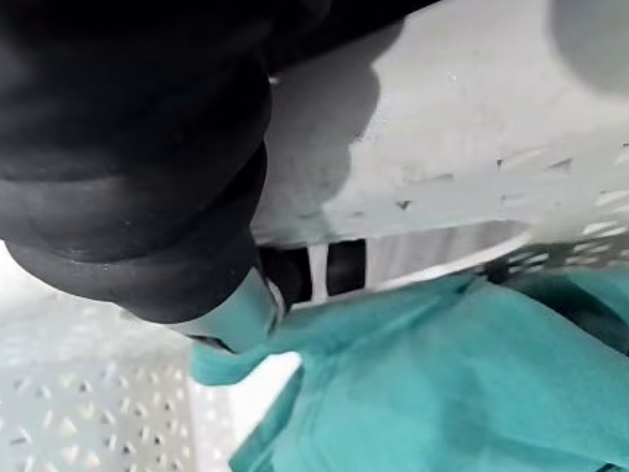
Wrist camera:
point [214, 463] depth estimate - 259 millimeters
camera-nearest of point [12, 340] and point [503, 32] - point [503, 32]
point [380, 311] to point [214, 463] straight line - 184 millimeters
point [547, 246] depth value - 137 millimeters
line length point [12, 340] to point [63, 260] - 104 millimeters
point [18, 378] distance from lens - 193 millimeters
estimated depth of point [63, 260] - 66 millimeters
